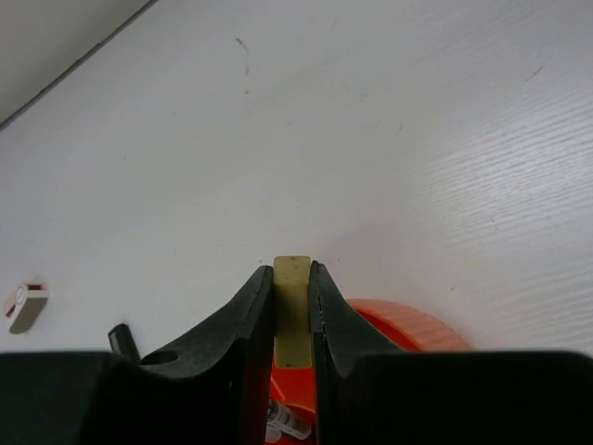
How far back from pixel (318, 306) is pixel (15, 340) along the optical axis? 17.6 inches
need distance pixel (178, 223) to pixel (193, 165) 2.2 inches
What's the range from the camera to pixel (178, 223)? 16.3 inches
